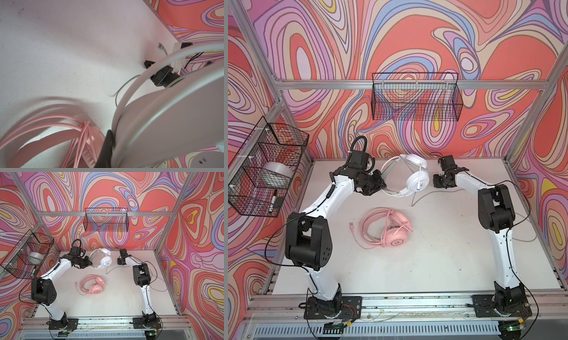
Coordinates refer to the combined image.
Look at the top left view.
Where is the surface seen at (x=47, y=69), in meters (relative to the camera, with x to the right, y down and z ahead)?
(-0.127, -0.028, 0.190)

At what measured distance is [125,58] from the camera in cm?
31.0

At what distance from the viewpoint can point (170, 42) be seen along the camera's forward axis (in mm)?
484

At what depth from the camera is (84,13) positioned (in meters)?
0.22

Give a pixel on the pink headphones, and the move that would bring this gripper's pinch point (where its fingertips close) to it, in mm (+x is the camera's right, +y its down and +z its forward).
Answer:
(44, 139), offset (-128, 49, 87)

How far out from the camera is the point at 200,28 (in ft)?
1.50

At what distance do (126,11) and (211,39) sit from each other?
0.57 m

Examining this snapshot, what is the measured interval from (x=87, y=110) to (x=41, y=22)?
202 mm

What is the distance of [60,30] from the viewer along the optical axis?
0.19 metres

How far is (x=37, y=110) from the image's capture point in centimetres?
19.0

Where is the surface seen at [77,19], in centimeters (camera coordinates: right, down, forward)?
(-7.7, -13.3, 20.8)

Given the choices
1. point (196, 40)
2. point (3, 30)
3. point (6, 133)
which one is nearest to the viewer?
point (3, 30)

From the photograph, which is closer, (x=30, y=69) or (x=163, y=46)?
(x=30, y=69)

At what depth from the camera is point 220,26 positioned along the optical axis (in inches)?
16.51

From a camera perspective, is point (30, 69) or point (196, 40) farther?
point (196, 40)

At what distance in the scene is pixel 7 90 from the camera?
0.530 ft

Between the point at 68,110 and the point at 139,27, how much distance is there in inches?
13.35

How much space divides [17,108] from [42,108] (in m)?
0.04
